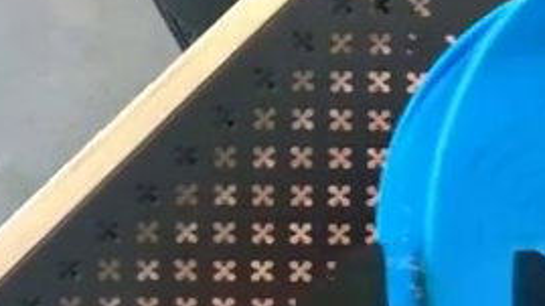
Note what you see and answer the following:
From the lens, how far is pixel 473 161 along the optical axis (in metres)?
0.157

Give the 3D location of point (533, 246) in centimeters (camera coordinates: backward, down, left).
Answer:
(-16.6, 2.5, -7.0)

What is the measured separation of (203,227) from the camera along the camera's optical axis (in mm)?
202

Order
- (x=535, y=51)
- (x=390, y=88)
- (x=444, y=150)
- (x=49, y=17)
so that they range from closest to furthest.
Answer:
1. (x=444, y=150)
2. (x=535, y=51)
3. (x=390, y=88)
4. (x=49, y=17)

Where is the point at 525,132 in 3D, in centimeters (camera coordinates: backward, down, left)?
(-16.1, -0.5, -6.5)

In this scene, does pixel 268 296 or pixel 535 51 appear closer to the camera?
pixel 535 51

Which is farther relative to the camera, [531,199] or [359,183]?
[359,183]

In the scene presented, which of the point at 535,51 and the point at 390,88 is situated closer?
the point at 535,51

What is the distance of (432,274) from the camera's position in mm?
130

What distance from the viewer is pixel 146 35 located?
121.0cm

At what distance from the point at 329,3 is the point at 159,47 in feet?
3.421

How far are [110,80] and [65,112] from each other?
0.097 metres

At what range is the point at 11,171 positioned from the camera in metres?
1.253

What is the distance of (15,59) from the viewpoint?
4.100 feet

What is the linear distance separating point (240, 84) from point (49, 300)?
8.5cm

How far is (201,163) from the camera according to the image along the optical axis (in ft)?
0.660

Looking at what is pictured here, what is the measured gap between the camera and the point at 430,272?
13.0 cm

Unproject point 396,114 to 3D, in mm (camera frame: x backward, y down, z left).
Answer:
(-192, -11, -37)

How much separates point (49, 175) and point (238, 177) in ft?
3.614

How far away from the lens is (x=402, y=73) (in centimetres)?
19.2

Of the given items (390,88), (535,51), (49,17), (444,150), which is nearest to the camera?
(444,150)

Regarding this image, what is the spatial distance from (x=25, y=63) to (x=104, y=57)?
0.139 meters

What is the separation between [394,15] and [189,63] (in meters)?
0.159
